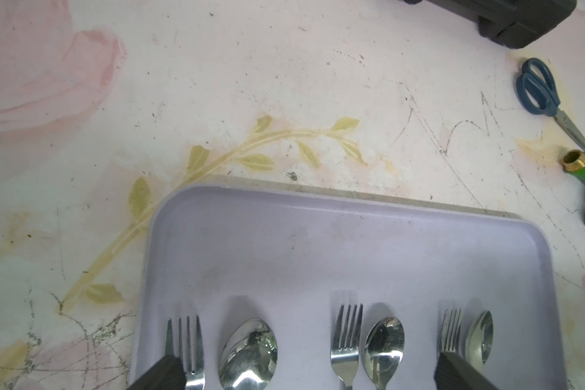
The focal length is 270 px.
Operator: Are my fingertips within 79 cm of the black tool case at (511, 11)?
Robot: yep
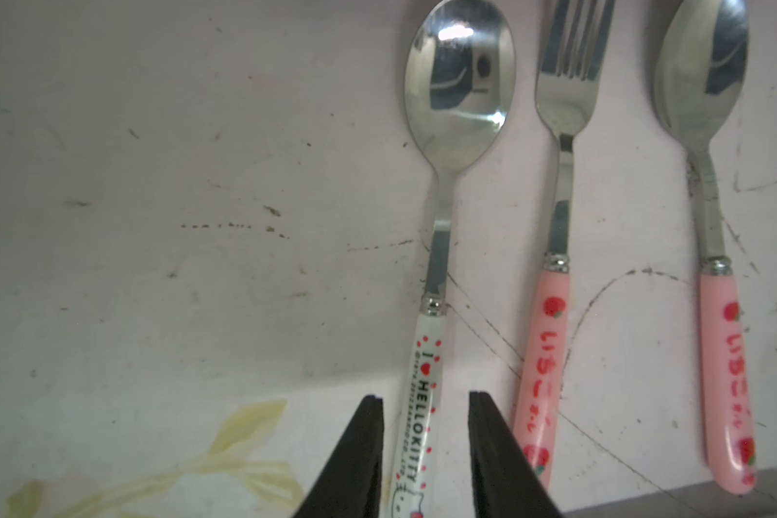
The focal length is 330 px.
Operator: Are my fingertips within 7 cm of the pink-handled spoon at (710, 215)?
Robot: nope
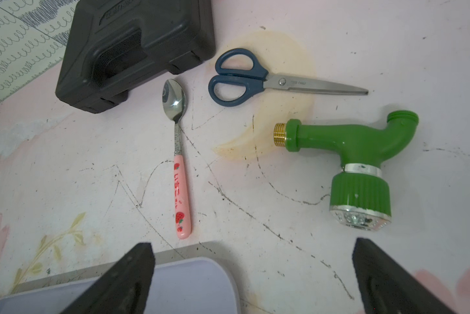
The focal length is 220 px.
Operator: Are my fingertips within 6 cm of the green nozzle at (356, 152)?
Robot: nope
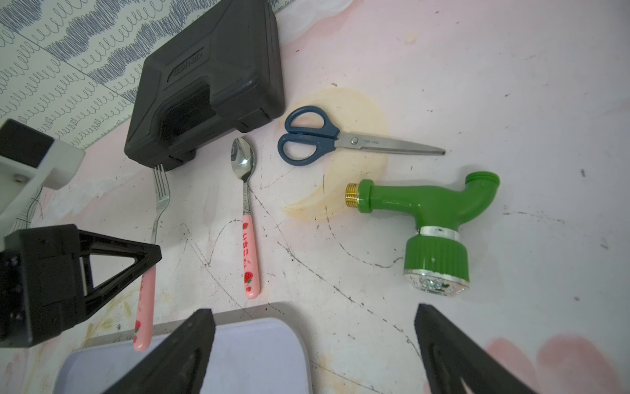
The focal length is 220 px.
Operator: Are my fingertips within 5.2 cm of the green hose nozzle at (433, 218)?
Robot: nope
